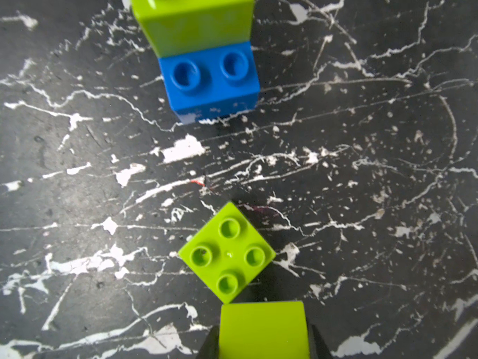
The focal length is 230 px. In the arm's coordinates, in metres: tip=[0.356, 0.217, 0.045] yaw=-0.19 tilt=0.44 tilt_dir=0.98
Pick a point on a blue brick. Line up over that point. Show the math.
Blue brick: pixel (212, 83)
Going straight down, the gripper lands at: (268, 337)
Offset right in the image ≈ -0.021 m
Offset up in the image ≈ 0.090 m
Image right, in the arm's axes = (cos(yaw), sin(yaw)) = (cos(-0.19), sin(-0.19)) = (0.982, -0.189)
Image up, in the arm's axes = (-sin(yaw), cos(yaw)) = (0.189, 0.982)
Move = offset right × image right + offset up × image up = -0.021 × (0.982, -0.189) + 0.090 × (0.189, 0.982) = (-0.004, 0.092) m
New position = tip + move = (0.356, 0.217) + (-0.004, 0.092) = (0.352, 0.309) m
Distance to move = √((-0.004)² + 0.092²) = 0.092 m
Lined up already (within 0.02 m)? 0.092 ≥ 0.02, so no
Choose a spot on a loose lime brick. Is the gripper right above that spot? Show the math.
Loose lime brick: pixel (227, 253)
Going straight down, the gripper lands at: (268, 337)
Offset right in the image ≈ -0.016 m
Offset up in the image ≈ 0.030 m
Image right, in the arm's axes = (cos(yaw), sin(yaw)) = (cos(-0.19), sin(-0.19)) = (0.982, -0.189)
Image up, in the arm's axes = (-sin(yaw), cos(yaw)) = (0.189, 0.982)
Move = offset right × image right + offset up × image up = -0.016 × (0.982, -0.189) + 0.030 × (0.189, 0.982) = (-0.010, 0.032) m
New position = tip + move = (0.356, 0.217) + (-0.010, 0.032) = (0.346, 0.249) m
Distance to move = √((-0.010)² + 0.032²) = 0.034 m
Lined up (within 0.02 m)? 0.034 ≥ 0.02, so no
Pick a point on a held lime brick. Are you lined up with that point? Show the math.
Held lime brick: pixel (262, 320)
Going straight down, the gripper lands at: (268, 337)
Offset right in the image ≈ -0.004 m
Offset up in the image ≈ 0.014 m
Image right, in the arm's axes = (cos(yaw), sin(yaw)) = (cos(-0.19), sin(-0.19)) = (0.982, -0.189)
Image up, in the arm's axes = (-sin(yaw), cos(yaw)) = (0.189, 0.982)
Move = offset right × image right + offset up × image up = -0.004 × (0.982, -0.189) + 0.014 × (0.189, 0.982) = (-0.001, 0.015) m
New position = tip + move = (0.356, 0.217) + (-0.001, 0.015) = (0.355, 0.232) m
Distance to move = √((-0.001)² + 0.015²) = 0.015 m
Lined up (within 0.02 m)? 0.015 < 0.02, so yes
